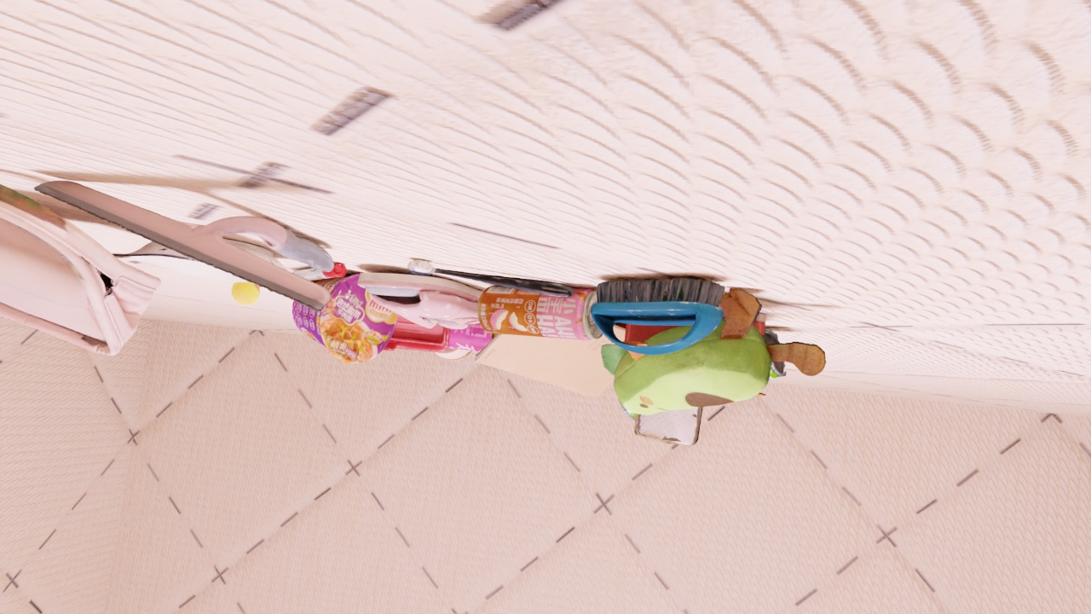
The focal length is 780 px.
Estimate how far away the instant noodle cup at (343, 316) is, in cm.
99.2
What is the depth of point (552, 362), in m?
1.07
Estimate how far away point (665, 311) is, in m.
0.72
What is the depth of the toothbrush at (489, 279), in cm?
82.2
